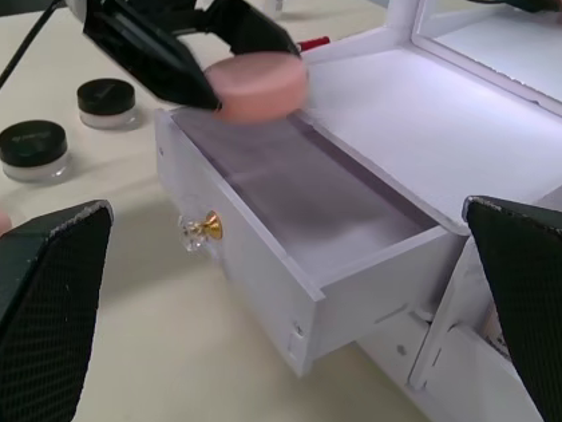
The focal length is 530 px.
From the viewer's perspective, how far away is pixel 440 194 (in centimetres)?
23.3

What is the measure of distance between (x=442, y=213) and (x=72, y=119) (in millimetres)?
366

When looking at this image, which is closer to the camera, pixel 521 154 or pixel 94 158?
pixel 521 154

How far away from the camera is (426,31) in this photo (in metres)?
0.376

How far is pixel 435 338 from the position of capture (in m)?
0.256

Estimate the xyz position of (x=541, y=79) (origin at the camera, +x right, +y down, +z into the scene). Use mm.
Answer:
(155, -79, 320)

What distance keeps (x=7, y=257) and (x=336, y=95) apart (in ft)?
0.820

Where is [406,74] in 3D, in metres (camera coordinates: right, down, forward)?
(0.078, -0.085, 0.330)

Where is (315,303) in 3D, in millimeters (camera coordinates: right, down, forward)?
(12, 32, 191)

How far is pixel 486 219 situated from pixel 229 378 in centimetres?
22.0

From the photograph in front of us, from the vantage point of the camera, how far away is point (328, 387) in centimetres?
29.2

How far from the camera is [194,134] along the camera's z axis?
0.293 meters

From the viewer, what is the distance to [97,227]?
0.301 feet

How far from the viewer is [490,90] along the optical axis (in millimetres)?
320

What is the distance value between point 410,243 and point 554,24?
292 millimetres

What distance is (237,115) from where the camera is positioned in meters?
0.235

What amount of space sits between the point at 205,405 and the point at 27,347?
22.8cm

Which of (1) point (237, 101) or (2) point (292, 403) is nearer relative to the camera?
(1) point (237, 101)

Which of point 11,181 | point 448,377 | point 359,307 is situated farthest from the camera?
point 11,181

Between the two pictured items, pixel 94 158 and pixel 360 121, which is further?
pixel 94 158

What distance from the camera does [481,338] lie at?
243 millimetres

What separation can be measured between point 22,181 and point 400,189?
29.7 centimetres

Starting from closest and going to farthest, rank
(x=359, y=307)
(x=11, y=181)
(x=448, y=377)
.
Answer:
(x=359, y=307)
(x=448, y=377)
(x=11, y=181)
